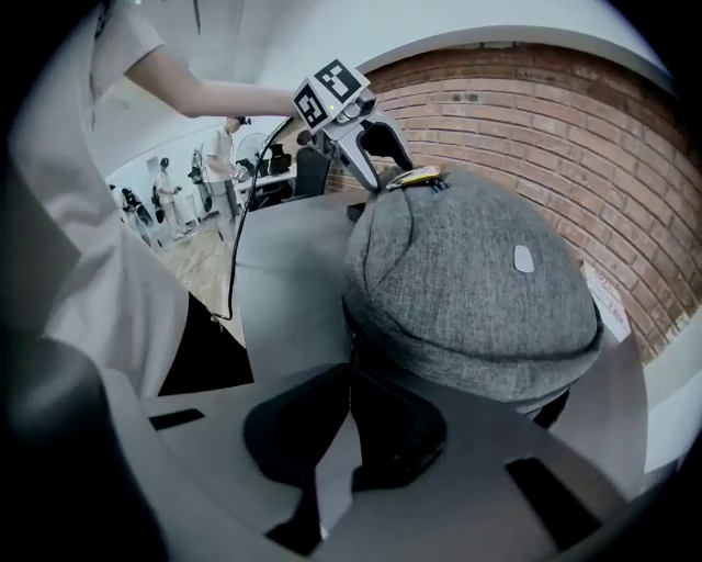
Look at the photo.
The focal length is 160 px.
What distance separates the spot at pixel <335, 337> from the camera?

17.3 centimeters.

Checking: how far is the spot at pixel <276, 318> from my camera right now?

19.1 centimeters.

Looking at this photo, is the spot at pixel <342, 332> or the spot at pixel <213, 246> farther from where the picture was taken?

The spot at pixel <213, 246>.

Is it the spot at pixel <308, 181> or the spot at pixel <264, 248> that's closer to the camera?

The spot at pixel <264, 248>.

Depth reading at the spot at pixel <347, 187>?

119.7 centimeters.

